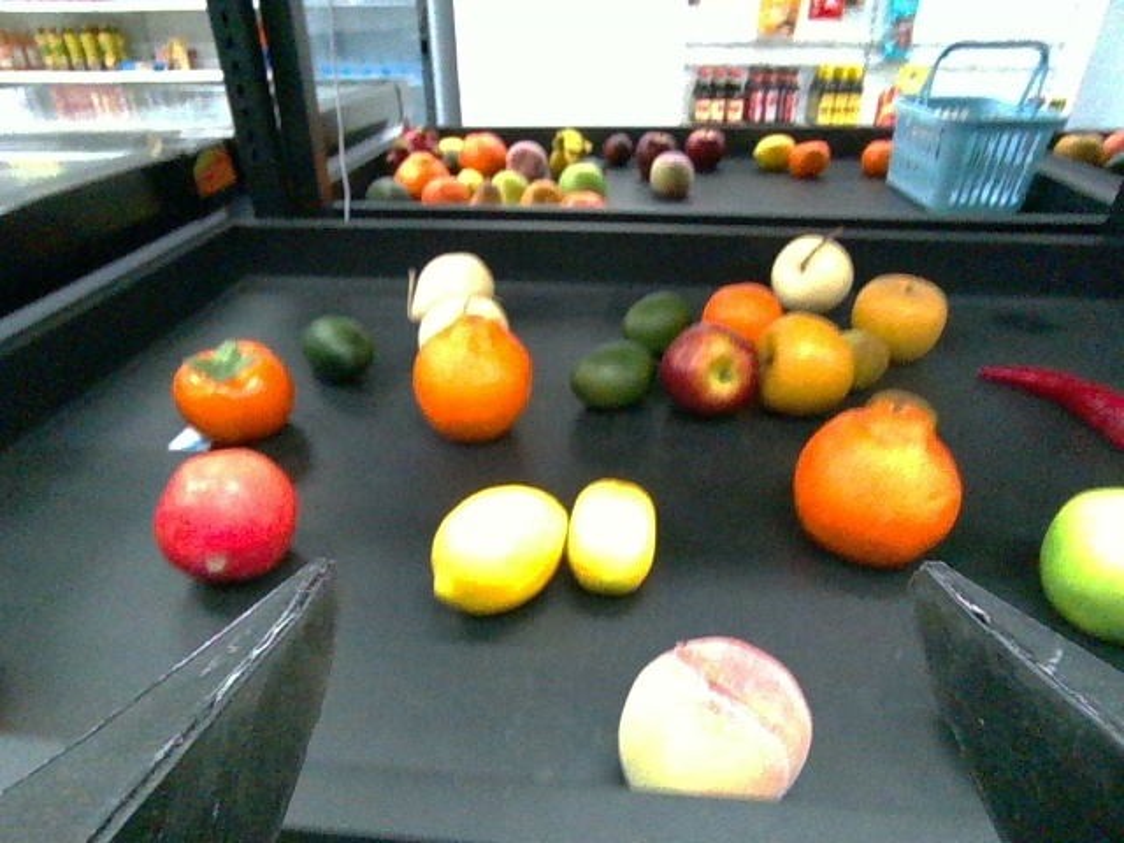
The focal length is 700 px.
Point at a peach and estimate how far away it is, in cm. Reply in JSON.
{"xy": [717, 720], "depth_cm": 28.1}
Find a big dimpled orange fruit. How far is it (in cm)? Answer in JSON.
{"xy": [877, 485], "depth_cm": 42.4}
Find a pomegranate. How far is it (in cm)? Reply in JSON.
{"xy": [225, 513], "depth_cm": 41.4}
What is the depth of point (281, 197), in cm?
105.5
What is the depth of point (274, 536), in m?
0.43
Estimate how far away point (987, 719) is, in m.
0.08
